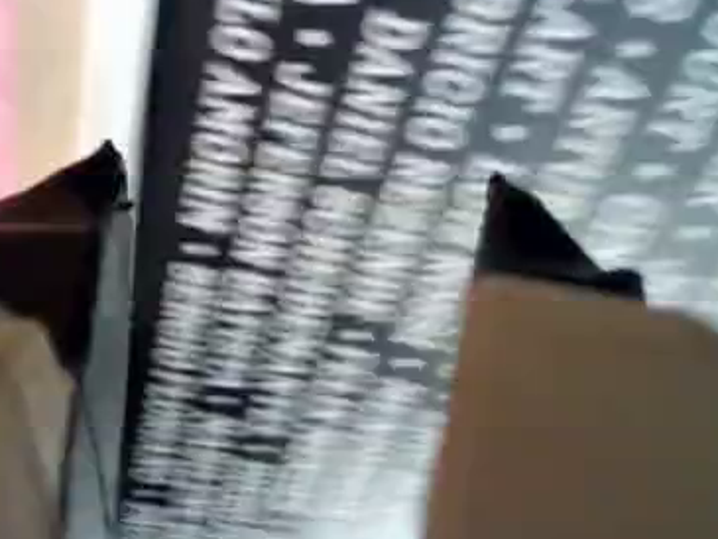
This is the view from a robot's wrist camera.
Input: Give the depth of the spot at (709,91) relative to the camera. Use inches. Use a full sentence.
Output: The distance from the camera to the spot at (709,91) is 24.3 in.
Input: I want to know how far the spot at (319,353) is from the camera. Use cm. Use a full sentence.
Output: In camera coordinates, the spot at (319,353) has a depth of 83.0 cm.
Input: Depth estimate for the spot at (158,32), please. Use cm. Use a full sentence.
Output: The distance from the camera to the spot at (158,32) is 64.6 cm.
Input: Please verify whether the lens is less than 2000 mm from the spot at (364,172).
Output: Yes
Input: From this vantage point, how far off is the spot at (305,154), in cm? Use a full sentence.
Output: Along the camera's viewing axis, the spot at (305,154) is 69.5 cm out.
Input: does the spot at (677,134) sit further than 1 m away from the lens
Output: No
